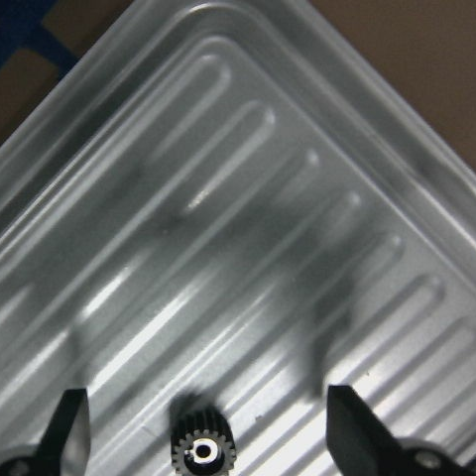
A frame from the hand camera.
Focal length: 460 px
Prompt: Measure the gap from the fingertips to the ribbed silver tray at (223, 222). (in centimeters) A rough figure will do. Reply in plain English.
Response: Distance from the fingertips to the ribbed silver tray: 6 cm.

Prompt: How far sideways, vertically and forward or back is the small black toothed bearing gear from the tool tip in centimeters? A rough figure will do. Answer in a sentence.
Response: From the current fingertip position, the small black toothed bearing gear is reached by moving 0 cm to the left, 1 cm down and 1 cm back.

